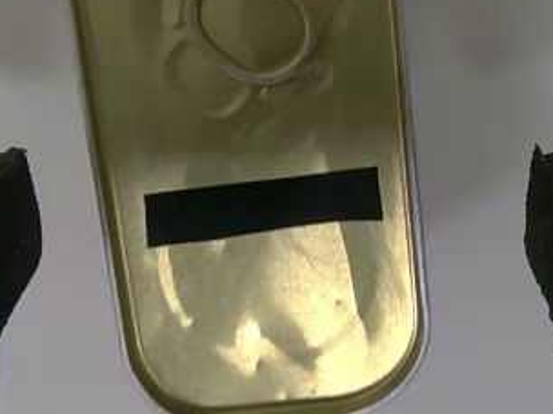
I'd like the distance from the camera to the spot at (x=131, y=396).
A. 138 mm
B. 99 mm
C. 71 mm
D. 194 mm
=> D
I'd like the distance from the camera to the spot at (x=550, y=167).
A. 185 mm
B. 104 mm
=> B
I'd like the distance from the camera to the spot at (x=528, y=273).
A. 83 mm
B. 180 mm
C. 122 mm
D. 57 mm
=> B
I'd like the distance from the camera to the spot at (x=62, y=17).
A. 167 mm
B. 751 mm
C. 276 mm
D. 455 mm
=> A
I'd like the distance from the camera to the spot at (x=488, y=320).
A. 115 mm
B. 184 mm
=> B
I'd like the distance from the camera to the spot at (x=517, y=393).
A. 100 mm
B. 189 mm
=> B
